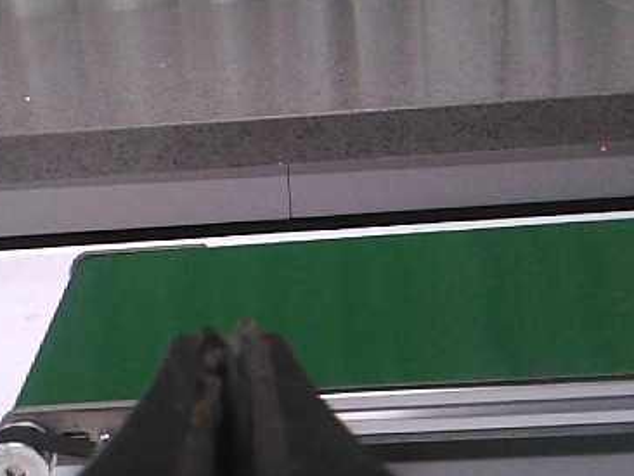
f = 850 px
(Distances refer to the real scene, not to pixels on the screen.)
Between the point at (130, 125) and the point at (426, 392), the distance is 14.4 inches.
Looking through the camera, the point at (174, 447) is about 3.4 inches away.
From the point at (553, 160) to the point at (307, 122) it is 7.6 inches.
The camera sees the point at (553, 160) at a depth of 26.5 inches.
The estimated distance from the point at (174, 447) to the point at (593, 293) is 14.3 inches.
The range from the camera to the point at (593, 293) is 16.6 inches.
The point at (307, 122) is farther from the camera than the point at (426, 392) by 11.1 inches.
